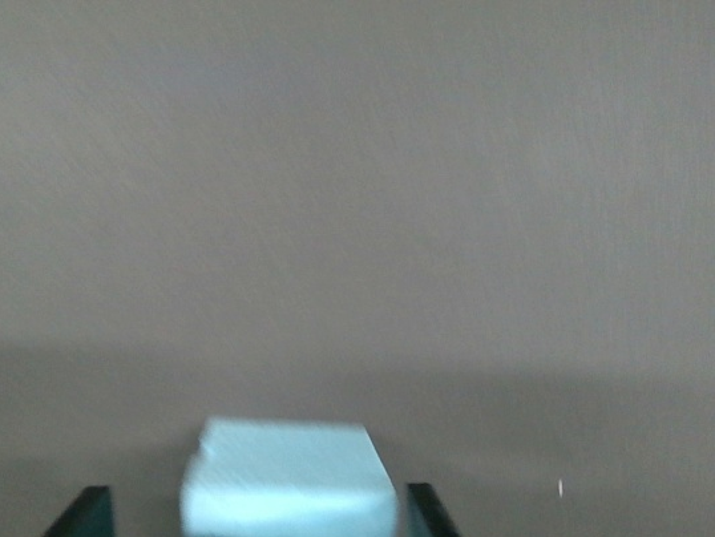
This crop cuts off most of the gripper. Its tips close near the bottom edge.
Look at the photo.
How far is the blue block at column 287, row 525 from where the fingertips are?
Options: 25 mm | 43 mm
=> 25 mm
